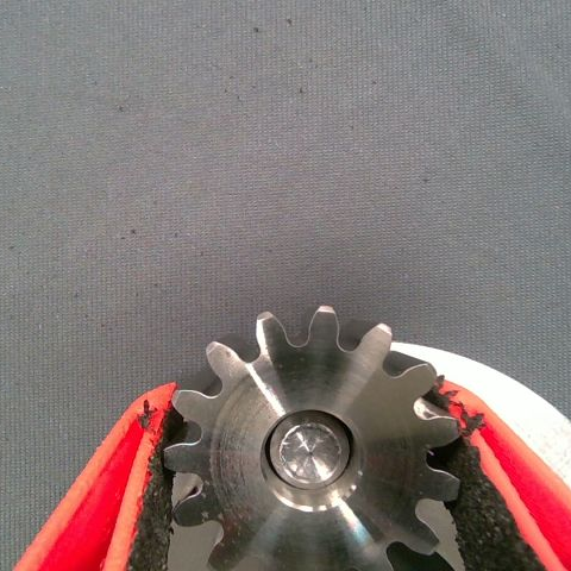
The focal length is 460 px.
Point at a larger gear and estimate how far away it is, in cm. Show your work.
Pixel: (309, 451)
Opposite edges: (198, 438), (455, 438)
Span in pixels = 455 - 198 = 257 px
Actual span ~ 4.2 cm
Distance = focal length * actual span / span in pixels = 460 * 4.2 / 257 = 7.5 cm
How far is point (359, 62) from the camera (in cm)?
11.8
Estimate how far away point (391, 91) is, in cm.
11.8
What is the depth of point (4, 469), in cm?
11.7
